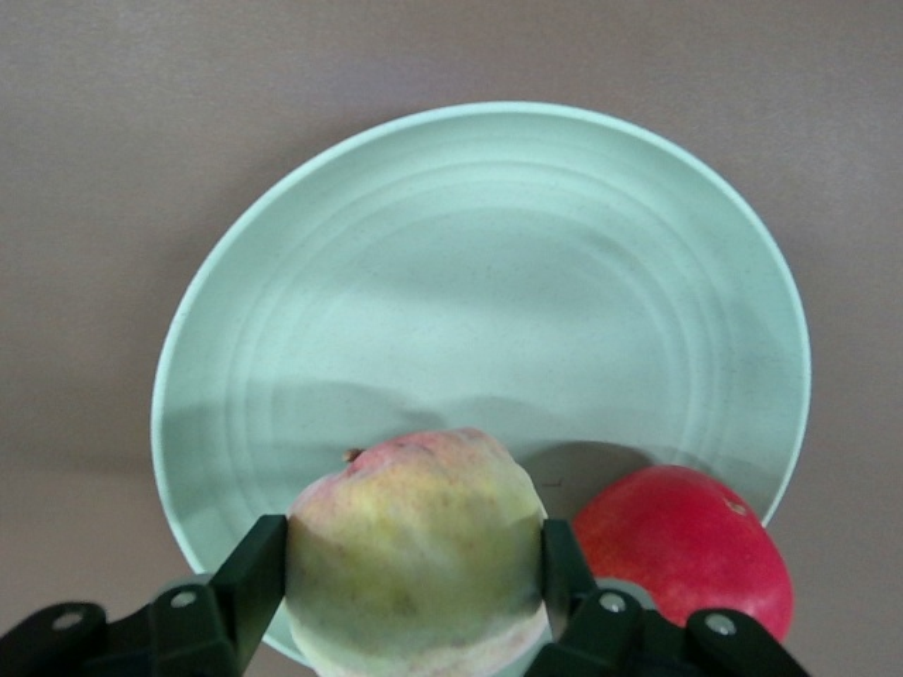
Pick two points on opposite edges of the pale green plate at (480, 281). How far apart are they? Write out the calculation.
Real size ~ 20.8 cm
Edges: (163, 353), (799, 299)
Apparent size = sqrt((799 - 163)**2 + (353 - 299)**2) = 638 px
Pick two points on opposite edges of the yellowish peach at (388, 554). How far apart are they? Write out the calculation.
Real size ~ 6.4 cm
Edges: (288, 554), (539, 554)
Apparent size = 539 - 288 = 251 px
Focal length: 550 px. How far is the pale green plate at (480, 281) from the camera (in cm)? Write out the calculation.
Distance from the camera = focal length * real size / apparent size = 550 * 20.8 / 638 = 17.9 cm
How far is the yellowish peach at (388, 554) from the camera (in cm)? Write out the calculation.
Distance from the camera = focal length * real size / apparent size = 550 * 6.4 / 251 = 14.0 cm
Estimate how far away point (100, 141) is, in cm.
16.8
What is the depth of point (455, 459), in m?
0.144
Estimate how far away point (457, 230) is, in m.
0.183
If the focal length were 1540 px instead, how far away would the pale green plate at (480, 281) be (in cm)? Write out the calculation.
Distance from the camera = focal length * real size / apparent size = 1540 * 20.8 / 638 = 50.2 cm
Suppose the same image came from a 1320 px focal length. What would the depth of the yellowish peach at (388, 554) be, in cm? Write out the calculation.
Distance from the camera = focal length * real size / apparent size = 1320 * 6.4 / 251 = 33.7 cm
